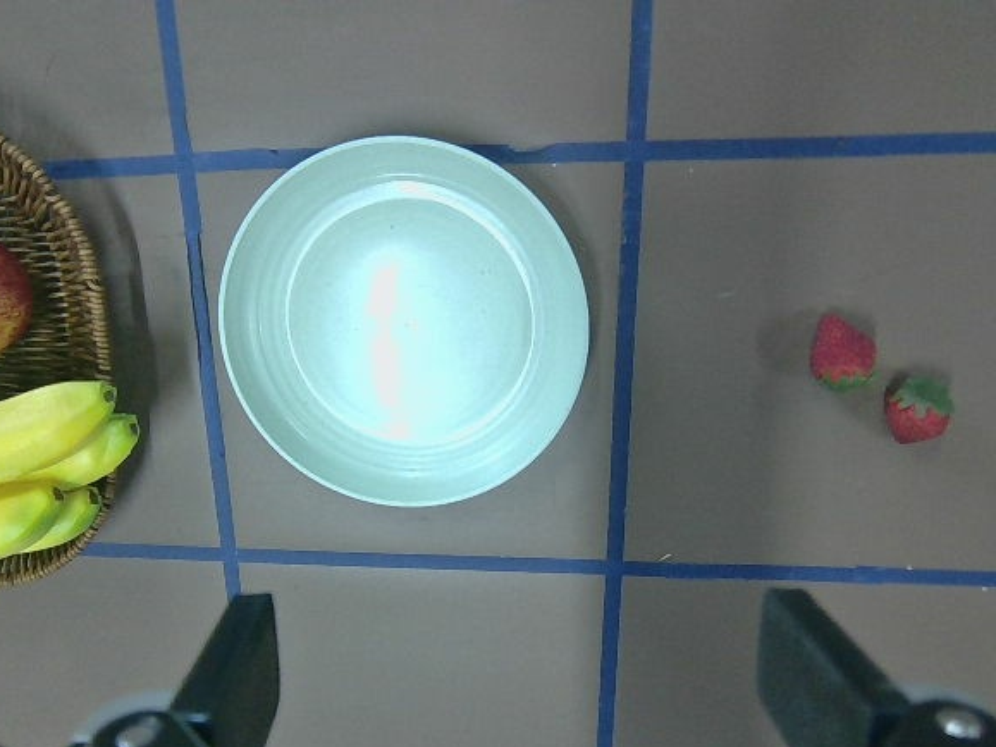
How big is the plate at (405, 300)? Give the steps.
Physical size ≈ 20.0 cm
Opposite edges: (403, 136), (403, 505)
Size in pixels = 505 - 136 = 369 px
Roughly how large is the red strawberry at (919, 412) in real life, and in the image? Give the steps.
Physical size ≈ 3.3 cm
Opposite edges: (912, 377), (925, 439)
Size in pixels = √((925 - 912)² + (439 - 377)²) = 63 px
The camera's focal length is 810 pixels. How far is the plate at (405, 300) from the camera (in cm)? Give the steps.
Distance = focal length · physical size / size in pixels = 810 · 20.0 / 369 = 43.9 cm
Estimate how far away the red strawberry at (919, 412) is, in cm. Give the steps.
Distance = focal length · physical size / size in pixels = 810 · 3.3 / 63 = 42.4 cm
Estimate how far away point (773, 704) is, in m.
0.138
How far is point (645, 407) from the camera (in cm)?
44.7
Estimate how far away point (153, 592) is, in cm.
52.1
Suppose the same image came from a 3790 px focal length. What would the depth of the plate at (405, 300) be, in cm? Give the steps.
Distance = focal length · physical size / size in pixels = 3790 · 20.0 / 369 = 205.4 cm
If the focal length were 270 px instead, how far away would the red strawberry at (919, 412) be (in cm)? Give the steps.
Distance = focal length · physical size / size in pixels = 270 · 3.3 / 63 = 14.1 cm
